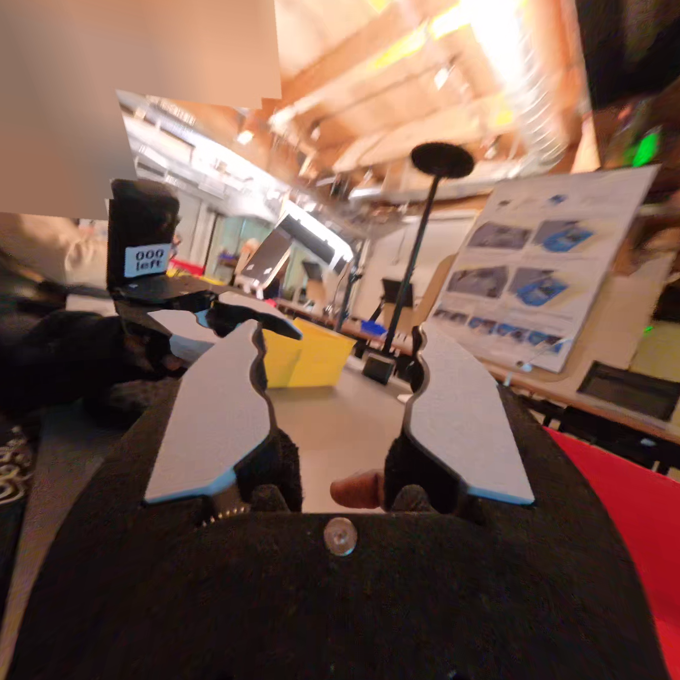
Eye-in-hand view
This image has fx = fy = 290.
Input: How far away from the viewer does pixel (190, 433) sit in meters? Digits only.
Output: 0.07
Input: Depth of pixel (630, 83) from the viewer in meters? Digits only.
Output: 2.03
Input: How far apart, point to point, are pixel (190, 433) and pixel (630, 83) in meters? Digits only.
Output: 3.42
